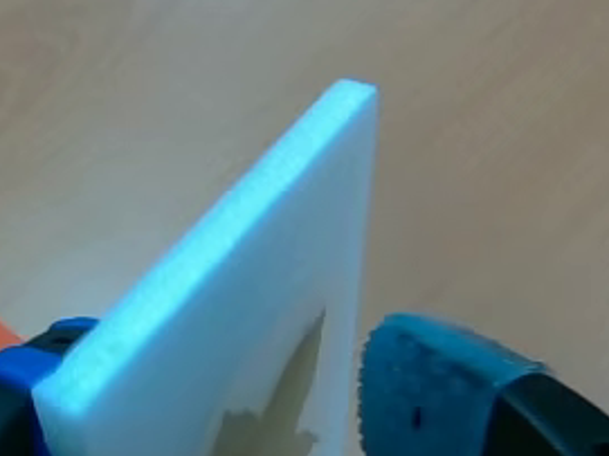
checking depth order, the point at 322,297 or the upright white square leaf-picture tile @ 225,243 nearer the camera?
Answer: the upright white square leaf-picture tile @ 225,243
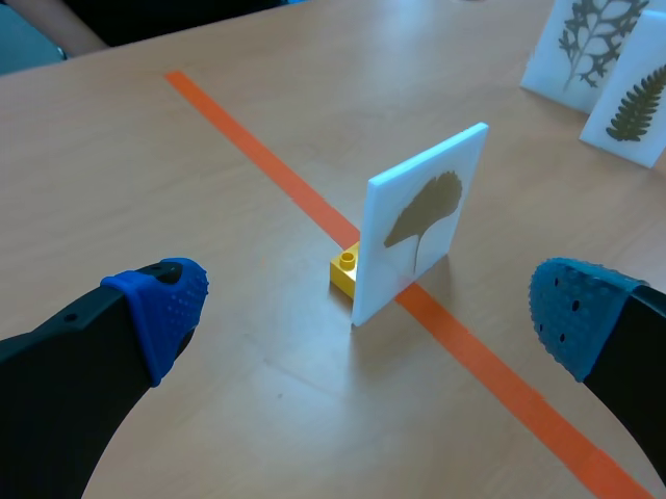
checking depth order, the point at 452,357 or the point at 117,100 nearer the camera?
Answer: the point at 452,357
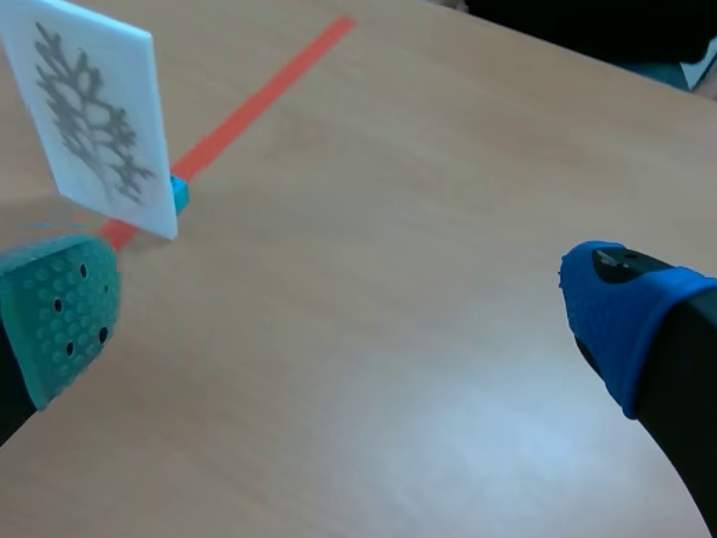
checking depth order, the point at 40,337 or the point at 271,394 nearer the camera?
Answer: the point at 40,337
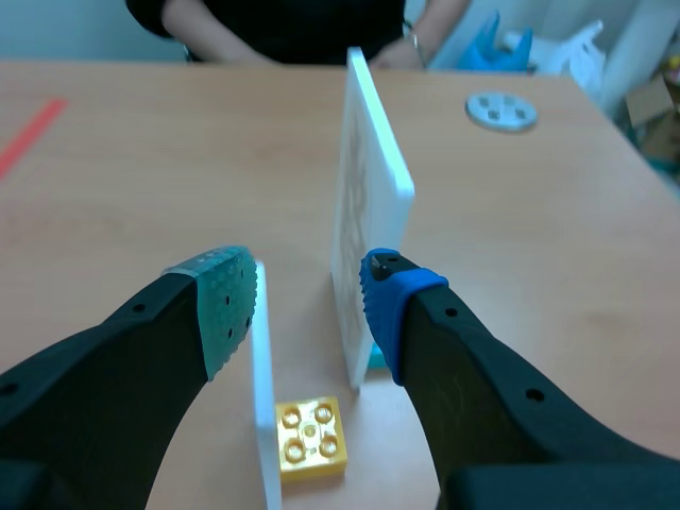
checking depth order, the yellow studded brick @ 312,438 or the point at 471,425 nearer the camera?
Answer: the point at 471,425
